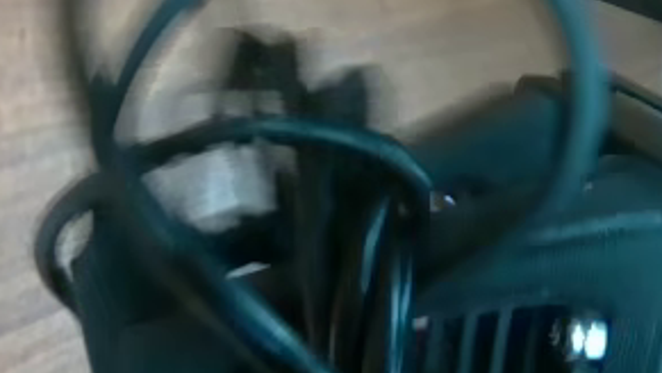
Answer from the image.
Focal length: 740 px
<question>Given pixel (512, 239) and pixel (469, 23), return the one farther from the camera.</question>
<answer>pixel (469, 23)</answer>
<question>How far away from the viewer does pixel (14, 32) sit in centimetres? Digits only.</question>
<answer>33.3</answer>
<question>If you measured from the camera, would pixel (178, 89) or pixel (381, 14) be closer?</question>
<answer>pixel (178, 89)</answer>
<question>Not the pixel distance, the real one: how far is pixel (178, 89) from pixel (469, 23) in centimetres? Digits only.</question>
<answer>26.1</answer>
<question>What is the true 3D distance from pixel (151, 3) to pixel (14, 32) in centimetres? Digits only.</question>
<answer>7.2</answer>
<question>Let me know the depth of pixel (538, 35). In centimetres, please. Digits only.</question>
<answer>60.7</answer>
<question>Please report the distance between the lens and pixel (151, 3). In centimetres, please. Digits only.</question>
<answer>37.9</answer>
